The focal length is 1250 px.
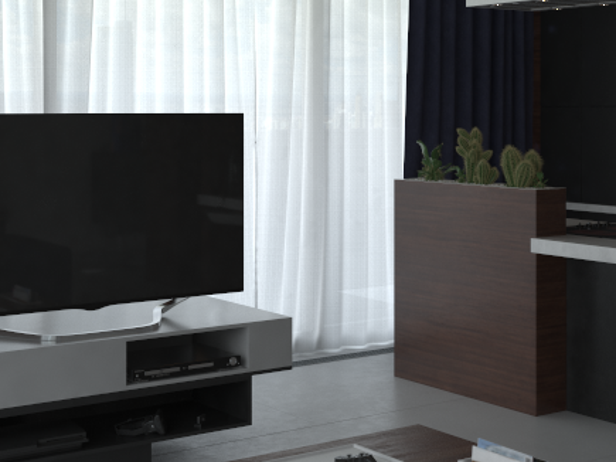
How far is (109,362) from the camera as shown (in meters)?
4.54

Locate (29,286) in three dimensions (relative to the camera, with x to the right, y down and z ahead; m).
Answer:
(-0.97, 0.19, 4.59)

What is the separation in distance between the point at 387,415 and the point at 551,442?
2.60 feet

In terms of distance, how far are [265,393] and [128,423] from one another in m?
1.13

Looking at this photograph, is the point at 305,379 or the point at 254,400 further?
the point at 305,379

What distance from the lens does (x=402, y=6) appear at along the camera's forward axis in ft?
22.8

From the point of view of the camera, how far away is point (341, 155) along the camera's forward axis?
6801 millimetres

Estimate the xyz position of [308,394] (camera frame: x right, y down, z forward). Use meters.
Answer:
(0.01, 0.74, 5.87)

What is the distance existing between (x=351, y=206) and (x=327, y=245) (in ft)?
0.85

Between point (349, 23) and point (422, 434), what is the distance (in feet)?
11.5

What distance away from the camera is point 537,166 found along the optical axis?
540cm

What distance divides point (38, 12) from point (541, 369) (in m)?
2.80

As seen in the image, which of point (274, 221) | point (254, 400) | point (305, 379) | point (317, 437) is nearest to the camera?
point (317, 437)

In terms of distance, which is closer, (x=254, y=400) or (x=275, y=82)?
(x=254, y=400)

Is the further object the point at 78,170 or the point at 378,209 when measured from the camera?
the point at 378,209

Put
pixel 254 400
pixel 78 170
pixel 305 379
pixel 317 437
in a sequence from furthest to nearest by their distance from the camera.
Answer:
pixel 305 379 → pixel 254 400 → pixel 317 437 → pixel 78 170

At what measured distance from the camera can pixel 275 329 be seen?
489 cm

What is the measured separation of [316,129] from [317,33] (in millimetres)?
516

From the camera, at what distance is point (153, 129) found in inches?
188

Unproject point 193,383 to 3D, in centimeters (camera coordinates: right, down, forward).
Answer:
(-41, 55, 472)

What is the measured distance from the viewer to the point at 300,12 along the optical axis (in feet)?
21.7

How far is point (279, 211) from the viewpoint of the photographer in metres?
6.61

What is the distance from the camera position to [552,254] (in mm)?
5134
